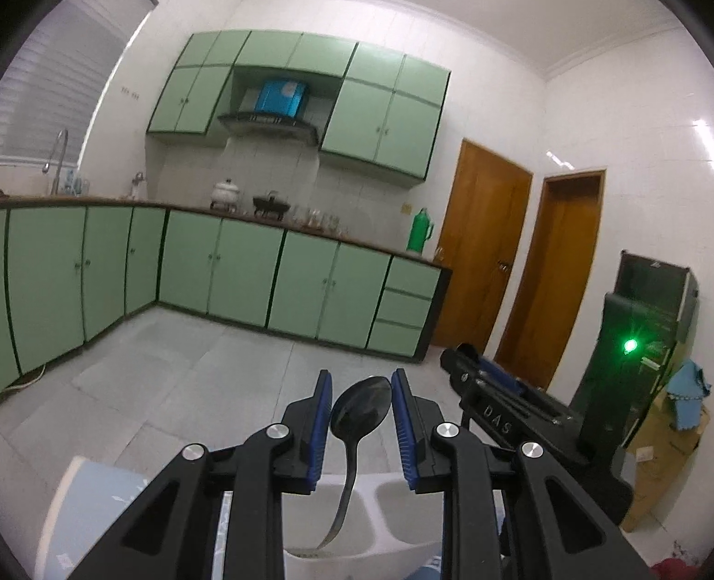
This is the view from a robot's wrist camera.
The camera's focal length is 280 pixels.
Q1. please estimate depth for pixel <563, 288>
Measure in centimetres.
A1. 204.6 centimetres

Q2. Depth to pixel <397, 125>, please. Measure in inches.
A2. 71.6 inches

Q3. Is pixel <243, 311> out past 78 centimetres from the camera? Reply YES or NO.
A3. YES

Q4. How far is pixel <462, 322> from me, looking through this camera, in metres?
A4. 2.694 metres

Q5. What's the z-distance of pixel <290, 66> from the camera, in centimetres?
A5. 162.5 centimetres

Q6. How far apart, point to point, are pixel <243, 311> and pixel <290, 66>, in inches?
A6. 75.4 inches

